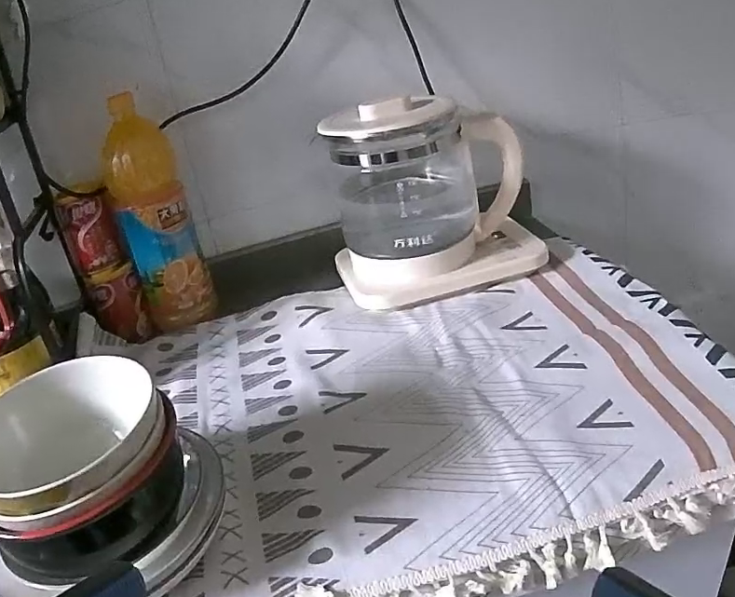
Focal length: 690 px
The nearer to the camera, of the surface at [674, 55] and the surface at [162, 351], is the surface at [162, 351].
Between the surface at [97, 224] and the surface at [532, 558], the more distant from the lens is the surface at [97, 224].
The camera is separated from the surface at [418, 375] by sixty centimetres.
